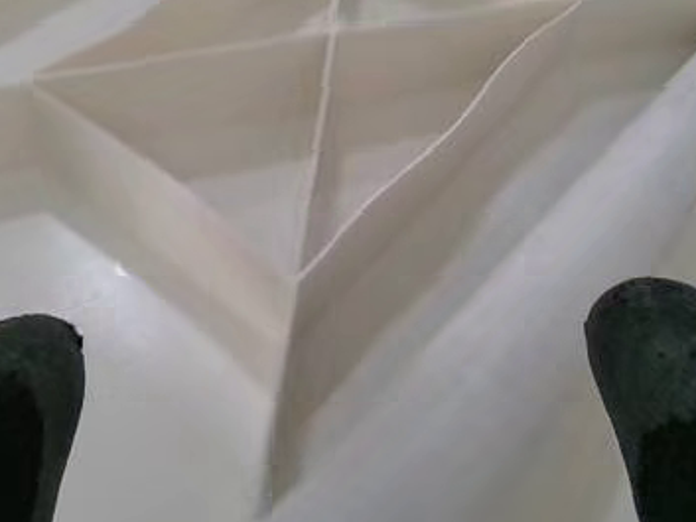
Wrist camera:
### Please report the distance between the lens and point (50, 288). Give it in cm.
Depth: 17.2 centimetres.

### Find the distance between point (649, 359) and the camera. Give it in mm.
I'd say 88 millimetres.

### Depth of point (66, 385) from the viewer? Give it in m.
About 0.089 metres.

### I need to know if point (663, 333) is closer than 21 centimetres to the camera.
yes

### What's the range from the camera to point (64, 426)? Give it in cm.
Roughly 8.8 centimetres from the viewpoint.

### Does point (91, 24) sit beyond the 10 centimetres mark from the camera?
yes

